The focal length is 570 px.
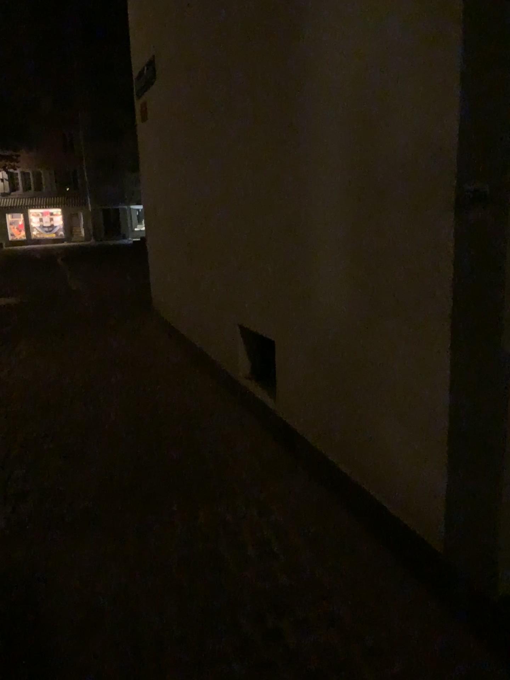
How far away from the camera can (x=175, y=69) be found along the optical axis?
14.7 ft

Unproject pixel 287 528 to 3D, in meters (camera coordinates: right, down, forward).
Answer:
(0.14, 0.84, 2.44)

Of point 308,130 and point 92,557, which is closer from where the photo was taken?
point 92,557

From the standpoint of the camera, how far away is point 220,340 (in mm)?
4125

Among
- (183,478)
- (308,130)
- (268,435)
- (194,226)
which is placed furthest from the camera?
(194,226)

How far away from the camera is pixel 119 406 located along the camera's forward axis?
3932mm

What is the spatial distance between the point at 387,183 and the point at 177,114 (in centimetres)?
302

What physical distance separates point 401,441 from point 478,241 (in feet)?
2.68

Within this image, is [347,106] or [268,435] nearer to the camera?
[347,106]

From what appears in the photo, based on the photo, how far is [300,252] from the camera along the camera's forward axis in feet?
9.09

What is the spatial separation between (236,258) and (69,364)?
7.00 feet

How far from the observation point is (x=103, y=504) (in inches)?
106

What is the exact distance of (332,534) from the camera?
94.1 inches

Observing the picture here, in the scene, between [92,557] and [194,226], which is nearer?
[92,557]

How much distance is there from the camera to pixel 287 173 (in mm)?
2797

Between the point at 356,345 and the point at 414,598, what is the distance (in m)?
0.97

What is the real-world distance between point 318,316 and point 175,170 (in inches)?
107

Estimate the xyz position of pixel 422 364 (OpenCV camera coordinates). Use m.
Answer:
(0.58, 0.11, 1.95)

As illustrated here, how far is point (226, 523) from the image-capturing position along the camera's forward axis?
98.3 inches

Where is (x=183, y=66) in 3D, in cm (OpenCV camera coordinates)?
(-53, -201, 428)

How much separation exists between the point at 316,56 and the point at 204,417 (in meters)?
2.23

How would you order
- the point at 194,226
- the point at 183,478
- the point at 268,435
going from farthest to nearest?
the point at 194,226 > the point at 268,435 > the point at 183,478

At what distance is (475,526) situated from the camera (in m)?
1.79
